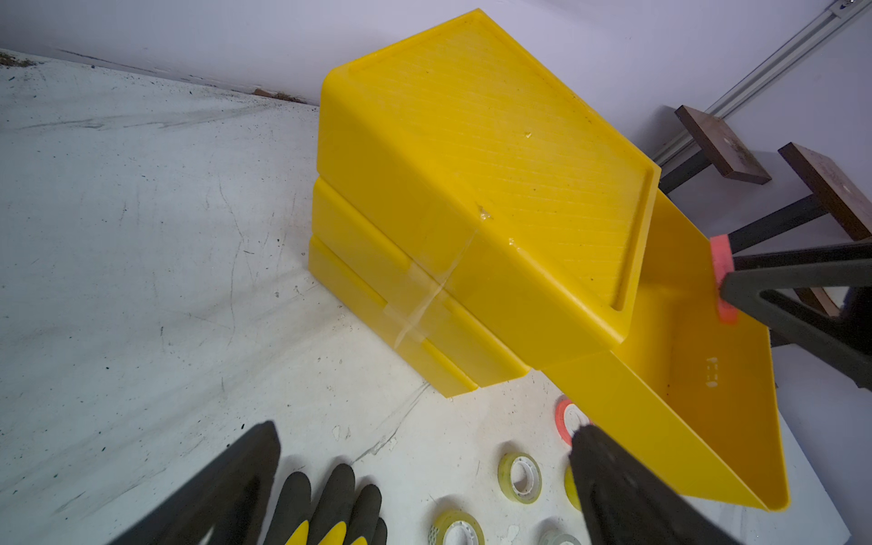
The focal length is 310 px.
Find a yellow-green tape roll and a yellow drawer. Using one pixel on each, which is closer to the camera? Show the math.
Yellow-green tape roll: at (522, 485), depth ≈ 32.5 cm
Yellow drawer: at (464, 150), depth ≈ 17.8 cm
Depths: 17.8 < 32.5
Answer: yellow drawer
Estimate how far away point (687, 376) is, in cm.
25.5
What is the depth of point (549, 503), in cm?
33.0
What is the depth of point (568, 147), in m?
0.222
